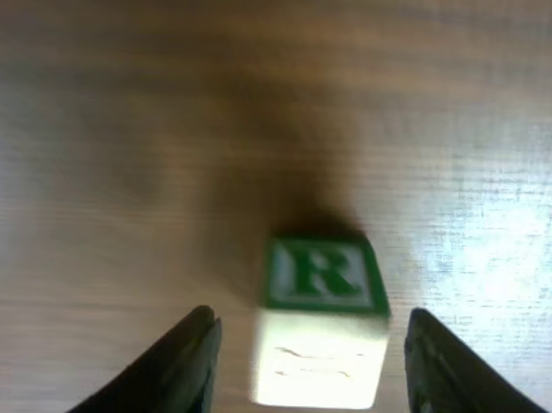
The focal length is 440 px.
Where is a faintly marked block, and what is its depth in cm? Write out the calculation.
Location: (320, 347)
Opposite edges: (259, 317), (387, 327)
Span in pixels = √((387 - 259)² + (327 - 317)²) = 128 px
Actual span ≈ 2.8 cm
Depth = focal length × actual span / span in pixels = 440 × 2.8 / 128 = 9.6 cm
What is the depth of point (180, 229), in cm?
11.8
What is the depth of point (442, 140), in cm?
10.9
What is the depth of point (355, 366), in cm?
9.9
